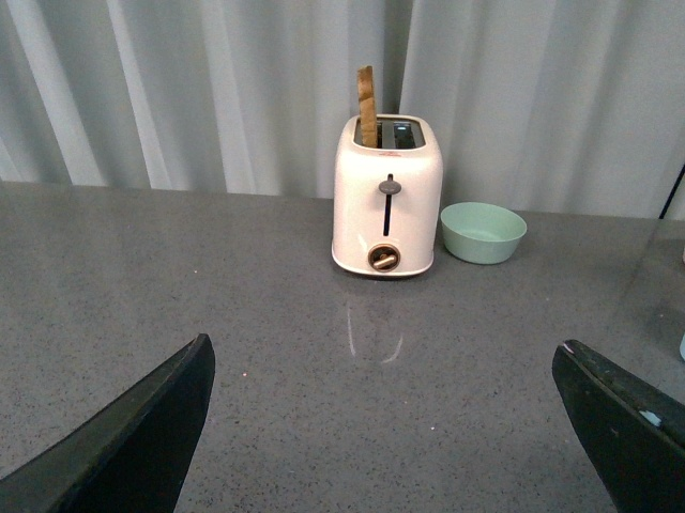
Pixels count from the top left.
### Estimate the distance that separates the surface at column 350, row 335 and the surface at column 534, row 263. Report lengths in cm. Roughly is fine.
I'd say 31 centimeters.

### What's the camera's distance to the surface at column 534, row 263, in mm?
607 millimeters or so.

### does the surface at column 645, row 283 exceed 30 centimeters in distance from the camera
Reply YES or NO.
YES

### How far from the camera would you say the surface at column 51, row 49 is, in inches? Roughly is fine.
Estimated at 26 inches.

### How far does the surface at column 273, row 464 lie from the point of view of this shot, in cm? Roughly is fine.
Somewhere near 34 centimeters.

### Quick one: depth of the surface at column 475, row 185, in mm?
Around 742 millimeters.

